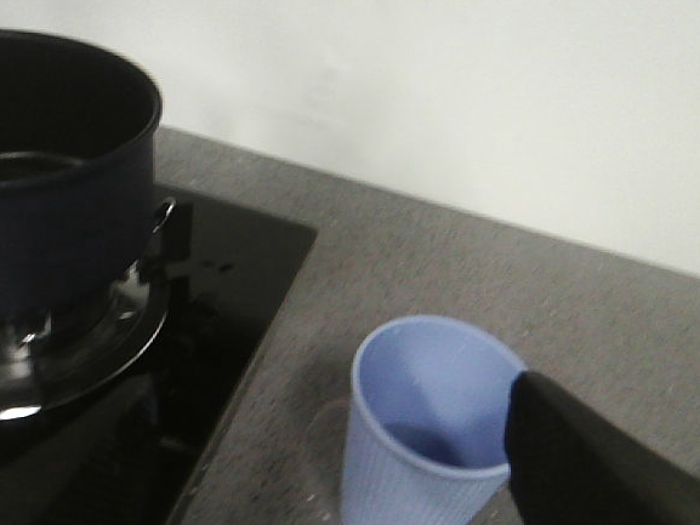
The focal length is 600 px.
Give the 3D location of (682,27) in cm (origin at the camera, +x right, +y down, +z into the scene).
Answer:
(24.1, -17.1, 44.1)

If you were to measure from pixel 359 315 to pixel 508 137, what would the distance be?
0.692 feet

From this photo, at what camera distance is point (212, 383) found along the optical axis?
36.2 cm

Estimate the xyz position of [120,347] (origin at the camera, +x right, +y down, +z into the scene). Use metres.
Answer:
(-0.136, 0.050, 0.353)

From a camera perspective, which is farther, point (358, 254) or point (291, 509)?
point (358, 254)

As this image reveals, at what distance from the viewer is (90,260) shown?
0.290 metres

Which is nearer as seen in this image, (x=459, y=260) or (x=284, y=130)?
(x=459, y=260)

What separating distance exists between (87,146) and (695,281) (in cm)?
52.3

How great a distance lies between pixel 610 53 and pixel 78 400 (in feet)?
1.445

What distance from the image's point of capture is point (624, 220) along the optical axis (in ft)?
1.795

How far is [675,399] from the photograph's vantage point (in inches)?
17.37

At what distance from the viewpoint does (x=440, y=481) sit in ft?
0.750

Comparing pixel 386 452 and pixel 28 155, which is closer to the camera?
pixel 386 452

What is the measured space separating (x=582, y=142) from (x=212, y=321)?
33.8 cm

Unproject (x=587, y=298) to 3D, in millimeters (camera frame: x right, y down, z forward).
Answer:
(198, 30, 508)

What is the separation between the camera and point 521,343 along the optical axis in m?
0.453

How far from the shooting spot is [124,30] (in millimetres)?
532

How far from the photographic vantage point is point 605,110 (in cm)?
48.8

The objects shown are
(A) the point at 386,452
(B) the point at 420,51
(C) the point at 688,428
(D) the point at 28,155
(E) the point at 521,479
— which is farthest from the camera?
(B) the point at 420,51

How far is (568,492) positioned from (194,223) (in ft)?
1.391

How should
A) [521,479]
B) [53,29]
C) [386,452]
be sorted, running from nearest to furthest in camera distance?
1. [521,479]
2. [386,452]
3. [53,29]

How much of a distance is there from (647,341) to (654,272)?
99 mm

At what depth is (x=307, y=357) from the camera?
0.399 m
